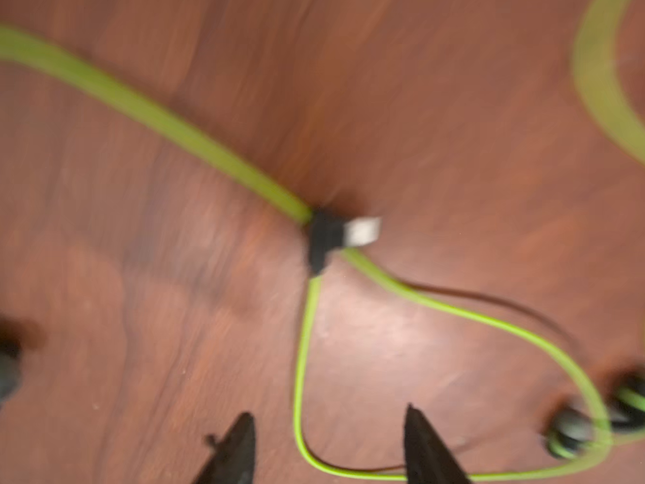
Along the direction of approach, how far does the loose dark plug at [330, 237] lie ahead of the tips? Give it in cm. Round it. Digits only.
2
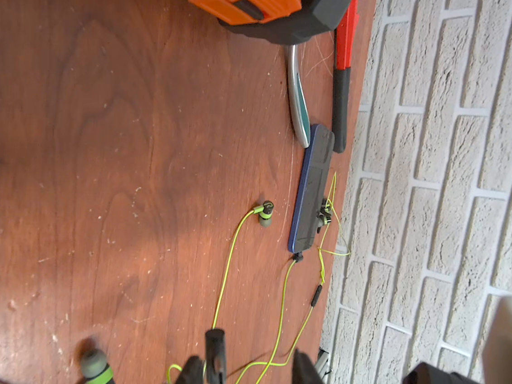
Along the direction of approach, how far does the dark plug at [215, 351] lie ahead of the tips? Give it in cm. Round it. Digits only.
1
